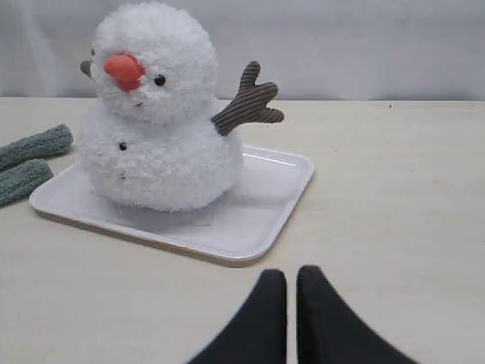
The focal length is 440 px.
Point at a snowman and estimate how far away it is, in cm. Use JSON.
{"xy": [160, 149], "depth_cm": 37.7}
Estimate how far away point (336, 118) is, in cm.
63.6
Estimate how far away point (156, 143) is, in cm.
37.7
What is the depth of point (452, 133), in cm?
59.7
